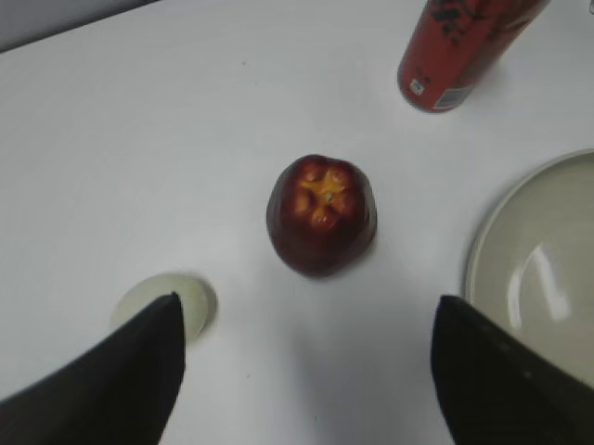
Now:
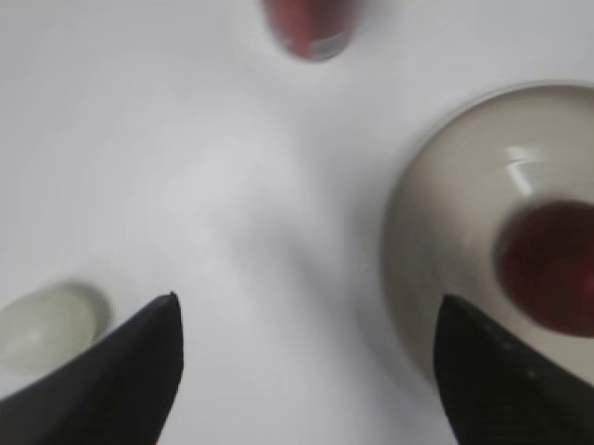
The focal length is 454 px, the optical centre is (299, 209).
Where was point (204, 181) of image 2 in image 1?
[222, 248]
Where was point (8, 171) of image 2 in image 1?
[53, 241]
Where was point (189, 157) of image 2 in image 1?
[211, 227]
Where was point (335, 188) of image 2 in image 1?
hidden
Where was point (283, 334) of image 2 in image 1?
[291, 392]
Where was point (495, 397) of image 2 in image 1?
on the gripper
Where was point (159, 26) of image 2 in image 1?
[192, 125]
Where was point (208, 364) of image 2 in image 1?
[218, 424]
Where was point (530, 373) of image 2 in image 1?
on the gripper
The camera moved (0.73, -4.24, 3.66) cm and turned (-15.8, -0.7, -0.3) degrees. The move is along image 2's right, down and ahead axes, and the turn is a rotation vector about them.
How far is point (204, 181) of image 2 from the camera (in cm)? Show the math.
Match in image 1: (222, 248)
Lens distortion: small
With the camera's turn undone = (222, 248) rotated by (15.8, 0.7, 0.3) degrees = (227, 121)
Disparity in y = 121 - 181 = -60 px
Pixels from centre = 121 - 209 = -88 px
Depth = (focal length · move down - pixels from centre · move ahead) / disparity = (454 · (-4.24) - (-88) · 3.66) / (-60) = (-1924.96 - (-322.08)) / (-60) = -1602.88 / (-60) = 26.7 cm
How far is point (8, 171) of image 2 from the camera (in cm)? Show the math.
Match in image 1: (53, 241)
Lens distortion: small
With the camera's turn undone = (53, 241) rotated by (15.8, 0.7, 0.3) degrees = (56, 113)
Disparity in y = 113 - 171 = -58 px
Pixels from centre = 113 - 209 = -96 px
Depth = (focal length · move down - pixels from centre · move ahead) / disparity = (454 · (-4.24) - (-96) · 3.66) / (-58) = (-1924.96 - (-351.36)) / (-58) = -1573.6 / (-58) = 27.1 cm
